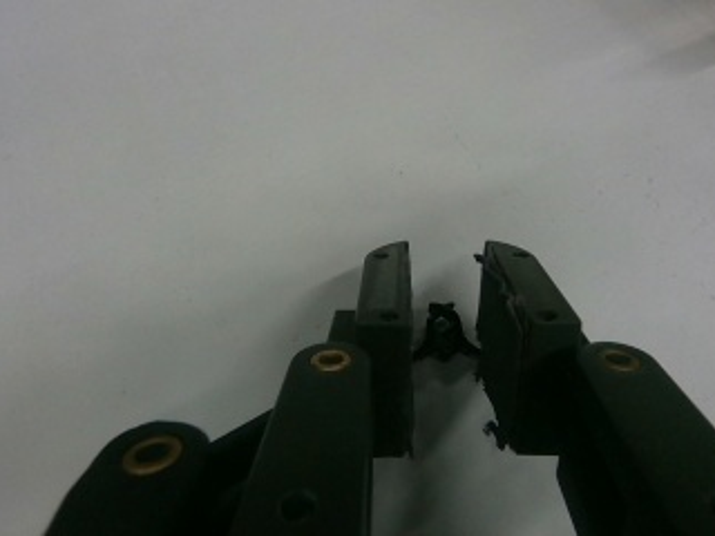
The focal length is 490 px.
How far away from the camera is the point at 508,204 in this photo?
0.412 ft

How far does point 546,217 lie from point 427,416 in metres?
0.060

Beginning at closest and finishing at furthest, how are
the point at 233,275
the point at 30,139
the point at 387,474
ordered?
the point at 387,474
the point at 233,275
the point at 30,139

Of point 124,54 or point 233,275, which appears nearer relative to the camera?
point 233,275

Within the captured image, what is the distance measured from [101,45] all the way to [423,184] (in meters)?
0.113

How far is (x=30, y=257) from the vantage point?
0.128 metres

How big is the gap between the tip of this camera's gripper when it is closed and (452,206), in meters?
0.028

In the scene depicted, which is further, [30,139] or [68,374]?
[30,139]

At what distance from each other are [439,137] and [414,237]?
0.034 meters

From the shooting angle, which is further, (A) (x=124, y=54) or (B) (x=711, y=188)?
(A) (x=124, y=54)

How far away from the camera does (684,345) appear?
106mm

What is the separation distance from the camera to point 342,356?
0.066m

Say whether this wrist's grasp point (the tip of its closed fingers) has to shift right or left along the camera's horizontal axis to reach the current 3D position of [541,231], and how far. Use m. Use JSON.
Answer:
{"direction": "right", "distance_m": 0.028}

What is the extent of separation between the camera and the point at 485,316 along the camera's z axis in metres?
0.091

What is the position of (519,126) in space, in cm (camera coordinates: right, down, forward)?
(4.7, -4.1, 13.6)

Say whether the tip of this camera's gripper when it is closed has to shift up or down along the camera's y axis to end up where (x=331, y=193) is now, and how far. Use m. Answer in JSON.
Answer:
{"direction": "up", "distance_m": 0.027}

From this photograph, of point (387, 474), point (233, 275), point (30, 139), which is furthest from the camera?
point (30, 139)

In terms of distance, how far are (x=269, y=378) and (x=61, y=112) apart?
103mm

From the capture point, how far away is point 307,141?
5.45 inches

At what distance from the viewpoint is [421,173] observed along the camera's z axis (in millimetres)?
132

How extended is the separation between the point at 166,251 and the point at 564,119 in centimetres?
11.5

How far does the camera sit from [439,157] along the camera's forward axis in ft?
0.438

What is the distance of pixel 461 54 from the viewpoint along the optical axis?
0.150 metres

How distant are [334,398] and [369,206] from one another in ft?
0.249

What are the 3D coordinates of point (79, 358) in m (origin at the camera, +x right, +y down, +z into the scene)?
(-0.063, 0.021, 0.115)

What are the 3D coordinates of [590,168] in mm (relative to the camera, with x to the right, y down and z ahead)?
(65, -28, 129)

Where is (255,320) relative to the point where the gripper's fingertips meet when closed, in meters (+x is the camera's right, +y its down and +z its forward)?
(-0.043, 0.005, 0.004)
